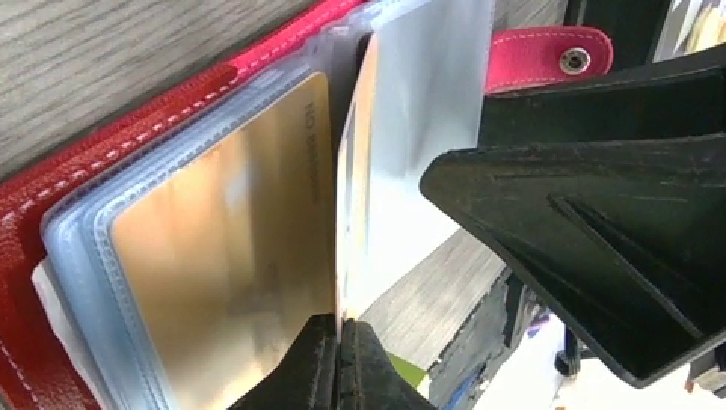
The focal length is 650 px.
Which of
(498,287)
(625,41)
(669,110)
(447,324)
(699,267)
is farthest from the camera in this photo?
(498,287)

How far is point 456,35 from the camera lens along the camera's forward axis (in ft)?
0.571

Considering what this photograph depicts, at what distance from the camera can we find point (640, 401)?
76.8cm

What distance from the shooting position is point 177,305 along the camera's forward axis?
117 mm

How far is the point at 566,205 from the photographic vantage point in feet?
0.541

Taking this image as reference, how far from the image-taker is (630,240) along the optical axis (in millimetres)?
164

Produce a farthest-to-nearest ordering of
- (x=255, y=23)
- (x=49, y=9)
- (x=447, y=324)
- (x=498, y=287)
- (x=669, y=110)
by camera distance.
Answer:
1. (x=498, y=287)
2. (x=447, y=324)
3. (x=669, y=110)
4. (x=255, y=23)
5. (x=49, y=9)

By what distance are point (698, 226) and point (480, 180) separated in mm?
52

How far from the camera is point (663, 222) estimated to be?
0.516 ft

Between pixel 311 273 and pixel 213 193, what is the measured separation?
0.050m

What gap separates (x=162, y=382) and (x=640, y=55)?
0.778 ft

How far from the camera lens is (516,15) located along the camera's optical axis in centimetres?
23.4

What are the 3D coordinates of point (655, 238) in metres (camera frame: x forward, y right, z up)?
(0.161, 0.072, -0.008)

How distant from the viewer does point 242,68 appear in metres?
0.121

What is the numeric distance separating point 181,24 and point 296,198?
0.153 feet

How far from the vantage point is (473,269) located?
1.012 ft

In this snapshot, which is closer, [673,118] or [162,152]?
[162,152]

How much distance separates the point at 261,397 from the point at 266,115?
5.3 cm

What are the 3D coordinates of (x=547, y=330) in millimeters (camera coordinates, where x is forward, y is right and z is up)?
(548, 155, -107)

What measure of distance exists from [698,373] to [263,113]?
0.432 feet

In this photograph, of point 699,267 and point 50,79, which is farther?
point 699,267

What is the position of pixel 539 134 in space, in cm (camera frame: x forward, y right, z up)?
(20.5, 5.4, 2.1)

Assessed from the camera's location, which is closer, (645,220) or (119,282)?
(119,282)
